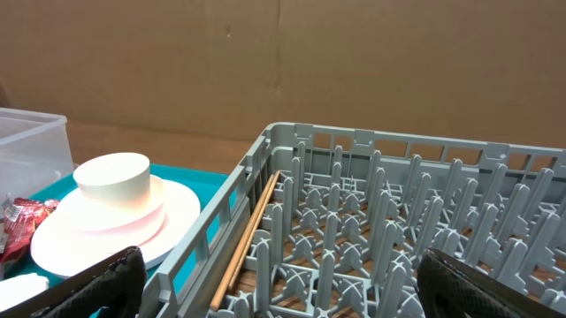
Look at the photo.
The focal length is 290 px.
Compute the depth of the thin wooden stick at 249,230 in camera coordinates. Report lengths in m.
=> 0.329 m
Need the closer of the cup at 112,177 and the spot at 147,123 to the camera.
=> The cup at 112,177
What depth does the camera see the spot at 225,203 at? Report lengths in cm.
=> 28.0 cm
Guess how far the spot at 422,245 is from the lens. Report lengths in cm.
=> 32.0 cm
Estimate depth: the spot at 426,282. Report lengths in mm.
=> 90 mm
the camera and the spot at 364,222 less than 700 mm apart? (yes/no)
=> Yes
